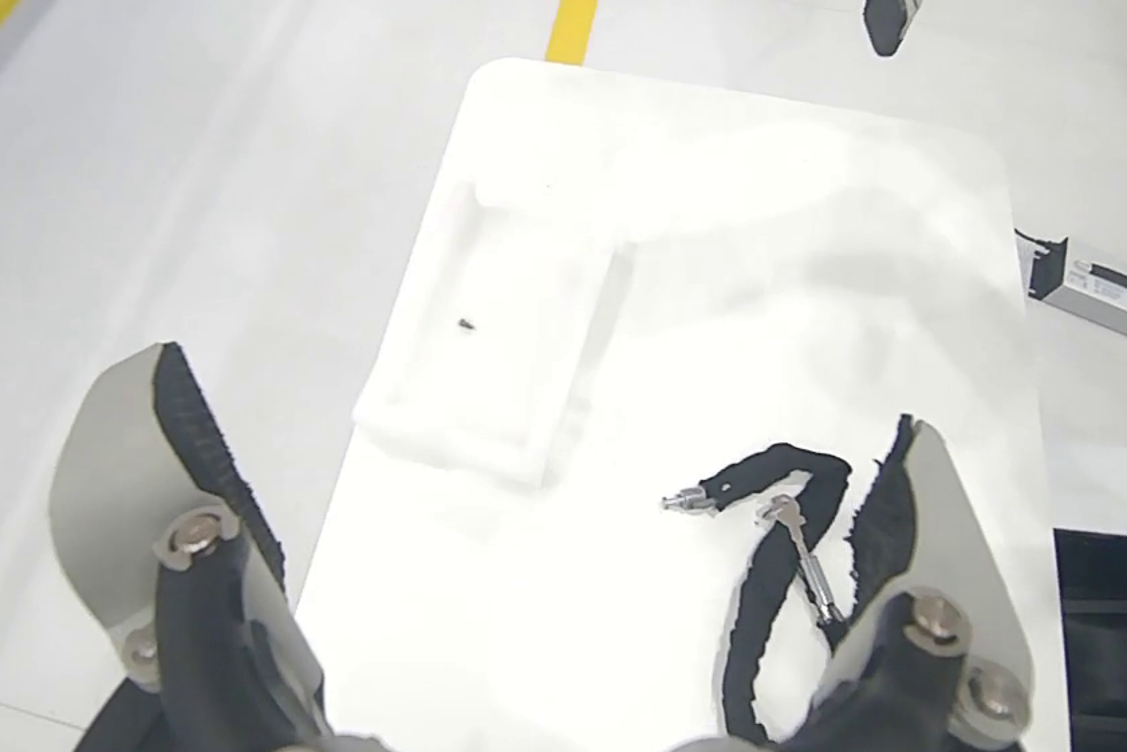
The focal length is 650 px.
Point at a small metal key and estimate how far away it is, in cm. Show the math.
Position in the image: (784, 511)
Endpoints: (774, 497), (824, 623)
Span in the image = sqrt((824 - 774)^2 + (623 - 497)^2) = 136 px
Physical span: about 10.1 cm
Depth = focal length * physical span / span in the image = 650 * 10.1 / 136 = 48.3 cm
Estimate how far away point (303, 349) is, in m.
1.283
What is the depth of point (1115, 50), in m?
1.691
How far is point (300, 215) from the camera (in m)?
1.423
